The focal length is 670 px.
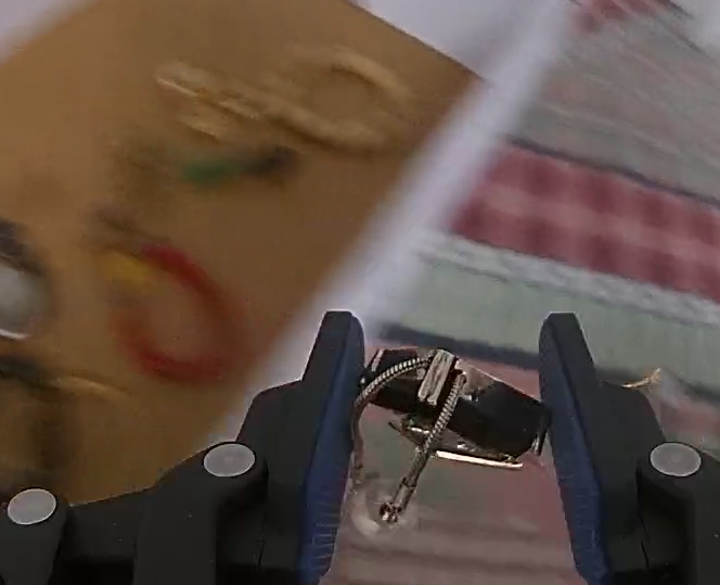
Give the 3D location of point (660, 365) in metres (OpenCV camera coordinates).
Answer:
(0.186, 0.051, 0.390)

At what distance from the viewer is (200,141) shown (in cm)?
39.3

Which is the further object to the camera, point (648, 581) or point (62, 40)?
point (62, 40)

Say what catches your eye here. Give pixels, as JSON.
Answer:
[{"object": "dark beaded ring", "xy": [3, 421]}, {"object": "gold chain", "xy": [291, 101]}, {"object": "red bangle", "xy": [177, 313]}]

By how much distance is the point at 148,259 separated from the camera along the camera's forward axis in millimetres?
349

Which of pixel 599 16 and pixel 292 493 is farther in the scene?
pixel 599 16

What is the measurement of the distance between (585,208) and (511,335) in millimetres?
121

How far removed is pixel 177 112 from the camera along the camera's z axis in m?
0.399

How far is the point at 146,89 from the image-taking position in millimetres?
401

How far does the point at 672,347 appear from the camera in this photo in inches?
15.68

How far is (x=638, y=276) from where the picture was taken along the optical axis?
16.54 inches

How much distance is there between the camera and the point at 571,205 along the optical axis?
0.437 metres

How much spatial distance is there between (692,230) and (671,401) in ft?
0.476

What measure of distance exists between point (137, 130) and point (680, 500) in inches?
14.96

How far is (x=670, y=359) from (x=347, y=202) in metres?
0.226

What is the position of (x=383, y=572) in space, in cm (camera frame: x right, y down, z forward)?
(0.8, 13.6, 30.3)

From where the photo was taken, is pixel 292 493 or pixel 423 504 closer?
pixel 292 493

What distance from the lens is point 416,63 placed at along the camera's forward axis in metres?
0.467
